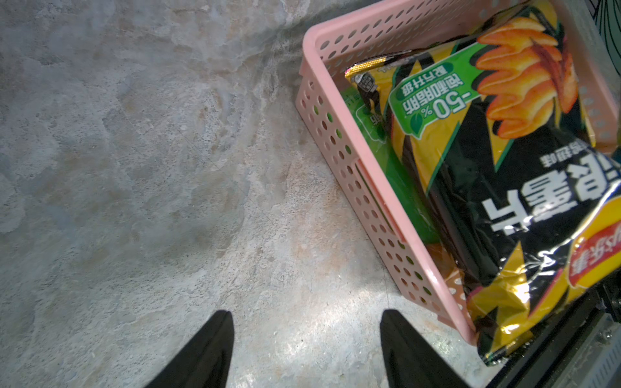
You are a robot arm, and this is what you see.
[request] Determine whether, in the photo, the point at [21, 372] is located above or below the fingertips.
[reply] below
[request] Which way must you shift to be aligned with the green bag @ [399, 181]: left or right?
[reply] right
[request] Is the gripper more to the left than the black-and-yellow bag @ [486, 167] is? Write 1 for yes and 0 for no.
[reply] 1
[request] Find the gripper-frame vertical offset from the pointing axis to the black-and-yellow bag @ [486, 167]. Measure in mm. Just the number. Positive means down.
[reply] -42
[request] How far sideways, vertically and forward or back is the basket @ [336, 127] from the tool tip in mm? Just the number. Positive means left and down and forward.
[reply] -24, -55, +120
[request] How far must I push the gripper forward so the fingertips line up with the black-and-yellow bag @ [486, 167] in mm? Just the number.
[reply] 68
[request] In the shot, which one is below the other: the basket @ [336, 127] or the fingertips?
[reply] the fingertips
